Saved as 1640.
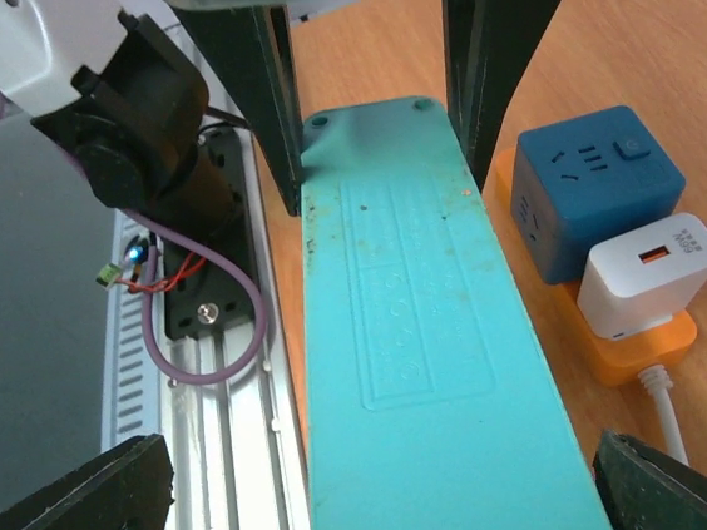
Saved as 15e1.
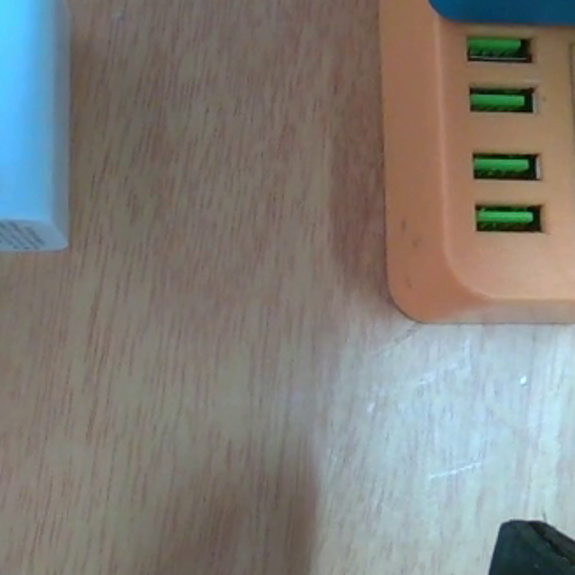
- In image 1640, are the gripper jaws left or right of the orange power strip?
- Left
